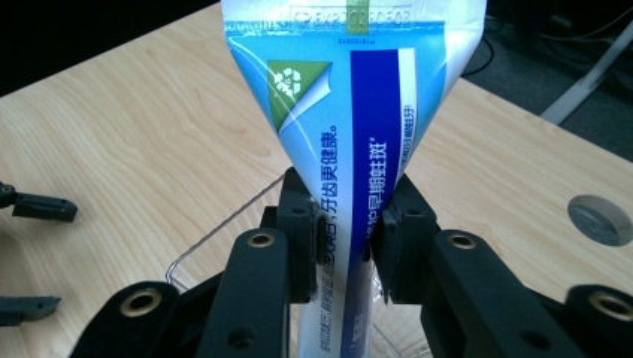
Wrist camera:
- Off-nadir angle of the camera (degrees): 35
